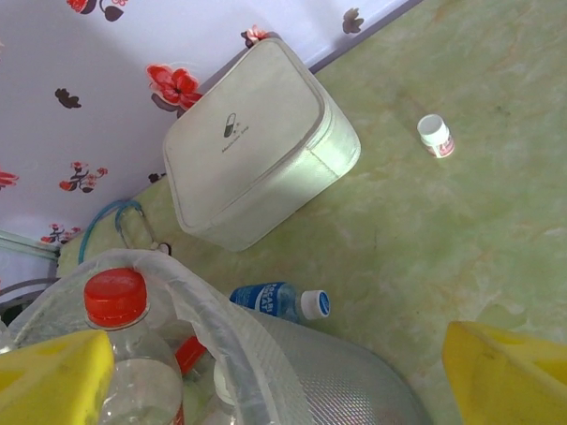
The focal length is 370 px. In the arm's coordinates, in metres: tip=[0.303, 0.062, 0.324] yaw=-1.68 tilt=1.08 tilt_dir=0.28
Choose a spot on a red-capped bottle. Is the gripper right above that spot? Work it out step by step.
Red-capped bottle: at (117, 299)
Spot straight below the gripper: (491, 385)
Gap right in the picture ≈ -0.110 m
Gap up in the picture ≈ 0.034 m
Picture right, in the arm's axes = (cos(yaw), sin(yaw)) = (cos(-1.68), sin(-1.68)) = (-0.109, -0.994)
Picture up, in the arm's axes = (-sin(yaw), cos(yaw)) = (0.994, -0.109)
Move = gap right × picture right + gap up × picture up = -0.110 × (-0.109, -0.994) + 0.034 × (0.994, -0.109) = (0.046, 0.106) m
Target = tip + move = (0.303, 0.062) + (0.046, 0.106) = (0.349, 0.168) m
Length of the move = √(0.046² + 0.106²) = 0.116 m
Lined up (within 0.02 m)? 0.116 ≥ 0.02, so no
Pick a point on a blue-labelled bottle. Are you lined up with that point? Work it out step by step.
Blue-labelled bottle: at (281, 300)
Spot straight below the gripper: (491, 385)
Gap right in the picture ≈ -0.171 m
Gap up in the picture ≈ 0.089 m
Picture right, in the arm's axes = (cos(yaw), sin(yaw)) = (cos(-1.68), sin(-1.68)) = (-0.109, -0.994)
Picture up, in the arm's axes = (-sin(yaw), cos(yaw)) = (0.994, -0.109)
Move = gap right × picture right + gap up × picture up = -0.171 × (-0.109, -0.994) + 0.089 × (0.994, -0.109) = (0.107, 0.160) m
Target = tip + move = (0.303, 0.062) + (0.107, 0.160) = (0.410, 0.222) m
Length of the move = √(0.107² + 0.160²) = 0.192 m
Lined up (within 0.02 m)? 0.192 ≥ 0.02, so no
